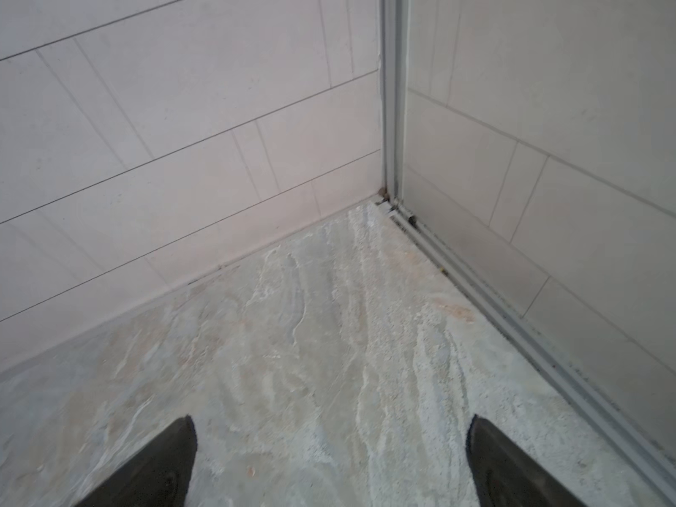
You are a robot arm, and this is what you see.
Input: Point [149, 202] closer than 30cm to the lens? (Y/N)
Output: N
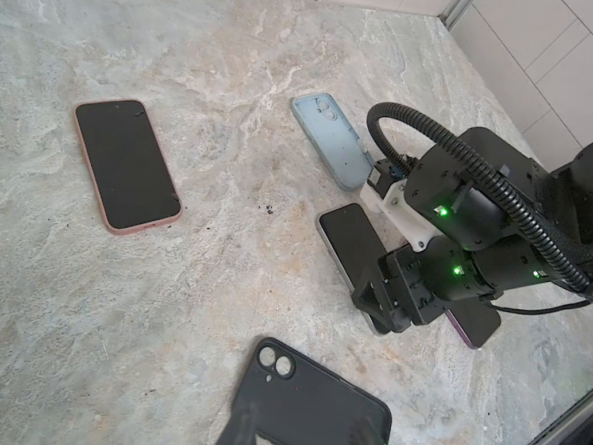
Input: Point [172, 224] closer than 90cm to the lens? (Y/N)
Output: Y
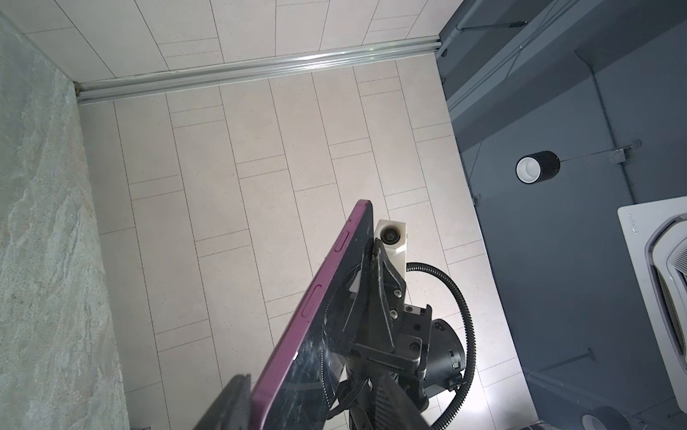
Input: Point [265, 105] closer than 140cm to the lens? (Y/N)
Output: Y
